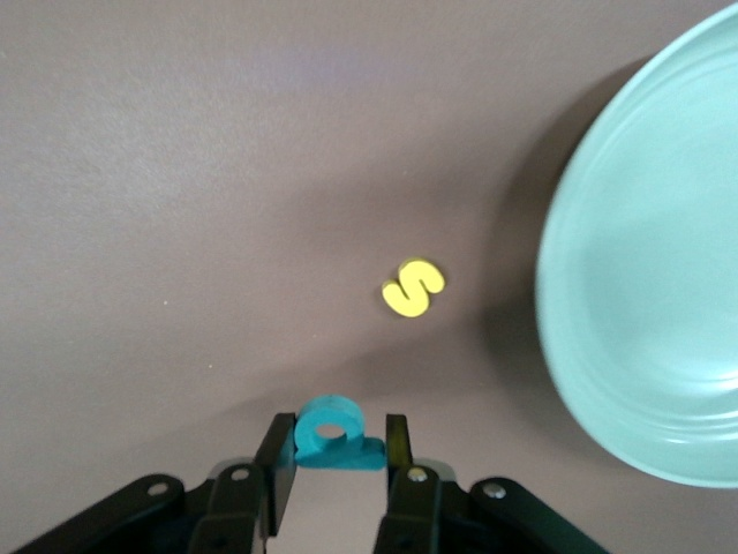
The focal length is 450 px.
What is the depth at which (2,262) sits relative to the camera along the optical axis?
18.5 centimetres

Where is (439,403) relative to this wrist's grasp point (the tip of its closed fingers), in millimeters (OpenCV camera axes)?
(43, -1, 45)

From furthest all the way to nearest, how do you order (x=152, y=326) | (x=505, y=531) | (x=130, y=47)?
(x=152, y=326)
(x=130, y=47)
(x=505, y=531)

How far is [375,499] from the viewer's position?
0.725 ft

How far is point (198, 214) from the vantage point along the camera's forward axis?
0.18 metres

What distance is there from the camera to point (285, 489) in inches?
5.59

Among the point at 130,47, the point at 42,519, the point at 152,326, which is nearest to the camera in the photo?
the point at 130,47

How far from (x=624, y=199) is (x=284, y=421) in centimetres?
15.9

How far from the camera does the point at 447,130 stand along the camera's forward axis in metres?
0.18

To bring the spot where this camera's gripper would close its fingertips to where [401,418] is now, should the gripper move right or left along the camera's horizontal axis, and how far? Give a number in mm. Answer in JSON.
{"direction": "right", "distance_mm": 21}

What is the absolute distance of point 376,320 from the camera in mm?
197

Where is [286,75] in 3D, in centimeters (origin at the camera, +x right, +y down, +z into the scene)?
(-3.3, -7.9, 17.2)

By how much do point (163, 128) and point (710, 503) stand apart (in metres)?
0.32

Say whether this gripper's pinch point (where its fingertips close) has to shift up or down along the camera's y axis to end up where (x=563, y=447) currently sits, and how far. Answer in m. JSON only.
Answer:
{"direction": "down", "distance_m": 0.023}

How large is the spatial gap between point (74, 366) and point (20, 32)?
13.4 centimetres

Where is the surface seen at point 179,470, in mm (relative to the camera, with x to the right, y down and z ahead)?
(-92, 92, 212)

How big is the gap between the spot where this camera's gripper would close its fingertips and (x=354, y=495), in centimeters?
7.4

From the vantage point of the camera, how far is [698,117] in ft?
0.58

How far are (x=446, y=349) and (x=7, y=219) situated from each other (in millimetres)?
192

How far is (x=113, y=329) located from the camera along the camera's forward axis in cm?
19.4

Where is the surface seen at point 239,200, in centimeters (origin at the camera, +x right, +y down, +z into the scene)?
(-5.4, -3.2, 18.2)

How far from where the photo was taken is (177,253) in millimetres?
187

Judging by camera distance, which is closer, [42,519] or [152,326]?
[152,326]

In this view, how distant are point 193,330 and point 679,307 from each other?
216mm

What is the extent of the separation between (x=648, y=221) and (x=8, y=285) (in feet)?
0.89

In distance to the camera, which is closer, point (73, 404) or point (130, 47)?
point (130, 47)

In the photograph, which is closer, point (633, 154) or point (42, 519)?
point (633, 154)
